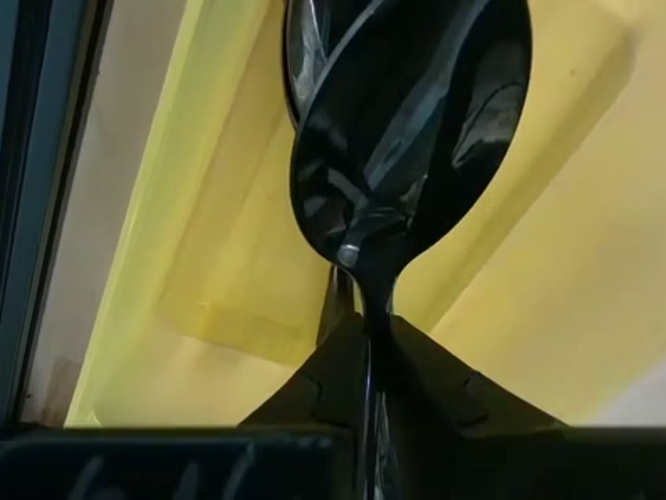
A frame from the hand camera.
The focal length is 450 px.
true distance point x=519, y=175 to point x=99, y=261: 15 cm.
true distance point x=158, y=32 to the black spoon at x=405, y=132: 9 cm.
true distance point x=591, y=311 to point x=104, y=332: 20 cm.
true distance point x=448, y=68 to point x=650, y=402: 24 cm.
